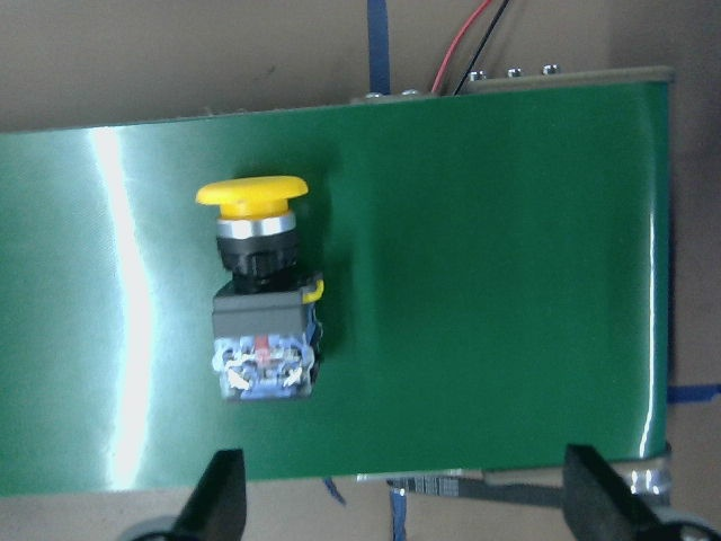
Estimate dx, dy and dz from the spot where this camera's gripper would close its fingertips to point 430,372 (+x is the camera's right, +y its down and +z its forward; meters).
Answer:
(0.016, -0.016, 0.054)

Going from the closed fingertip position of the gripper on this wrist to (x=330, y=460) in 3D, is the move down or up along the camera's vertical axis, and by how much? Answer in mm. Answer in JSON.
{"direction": "down", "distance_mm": 22}

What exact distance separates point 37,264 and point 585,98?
22.4cm

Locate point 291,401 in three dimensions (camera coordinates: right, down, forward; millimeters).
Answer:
(-30, 54, 217)

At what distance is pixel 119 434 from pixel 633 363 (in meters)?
0.215

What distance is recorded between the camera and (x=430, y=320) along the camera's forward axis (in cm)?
21.1

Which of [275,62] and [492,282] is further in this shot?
[275,62]

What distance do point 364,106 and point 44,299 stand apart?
151 mm

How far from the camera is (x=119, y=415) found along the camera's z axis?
221 millimetres

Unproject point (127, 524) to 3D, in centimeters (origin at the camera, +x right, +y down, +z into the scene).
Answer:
(-13.9, 15.0, 30.9)

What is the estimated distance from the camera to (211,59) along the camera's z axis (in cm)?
26.4

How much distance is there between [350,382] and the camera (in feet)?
0.707

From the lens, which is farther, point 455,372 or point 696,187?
point 696,187

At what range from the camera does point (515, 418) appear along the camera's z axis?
0.707ft

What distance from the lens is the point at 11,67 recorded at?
0.872ft

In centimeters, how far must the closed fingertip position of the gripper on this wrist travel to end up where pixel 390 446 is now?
6.1

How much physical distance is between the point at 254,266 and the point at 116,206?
0.065 m

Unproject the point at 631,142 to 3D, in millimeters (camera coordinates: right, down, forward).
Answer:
(101, -48, 198)

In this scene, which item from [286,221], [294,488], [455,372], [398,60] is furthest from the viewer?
[294,488]

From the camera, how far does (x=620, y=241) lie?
0.203m

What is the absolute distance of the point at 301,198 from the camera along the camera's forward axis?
20.5cm

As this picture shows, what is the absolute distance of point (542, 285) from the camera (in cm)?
20.7

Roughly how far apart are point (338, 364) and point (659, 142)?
15.1cm

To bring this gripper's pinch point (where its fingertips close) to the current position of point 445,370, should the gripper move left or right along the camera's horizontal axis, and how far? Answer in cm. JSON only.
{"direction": "right", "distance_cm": 2.2}

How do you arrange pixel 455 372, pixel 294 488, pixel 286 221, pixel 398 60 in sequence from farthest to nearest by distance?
pixel 294 488 → pixel 398 60 → pixel 455 372 → pixel 286 221

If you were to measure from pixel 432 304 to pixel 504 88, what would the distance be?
8.7 centimetres

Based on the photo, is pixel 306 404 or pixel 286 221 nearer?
pixel 286 221
